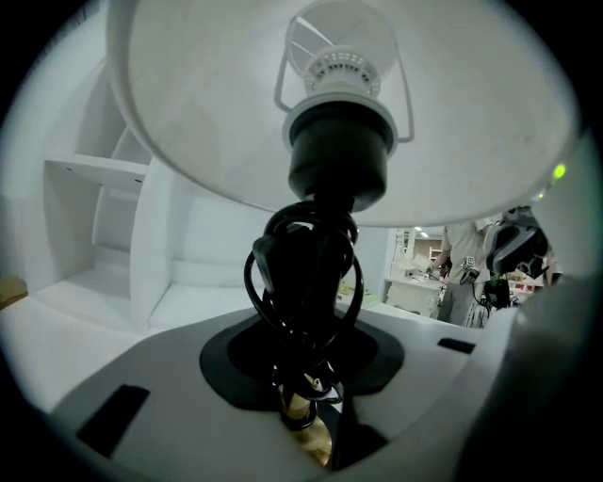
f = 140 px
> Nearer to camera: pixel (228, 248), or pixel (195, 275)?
pixel (195, 275)
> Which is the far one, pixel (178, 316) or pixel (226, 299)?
pixel (226, 299)
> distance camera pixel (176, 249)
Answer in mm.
337
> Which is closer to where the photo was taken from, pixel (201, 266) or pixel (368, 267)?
pixel (201, 266)
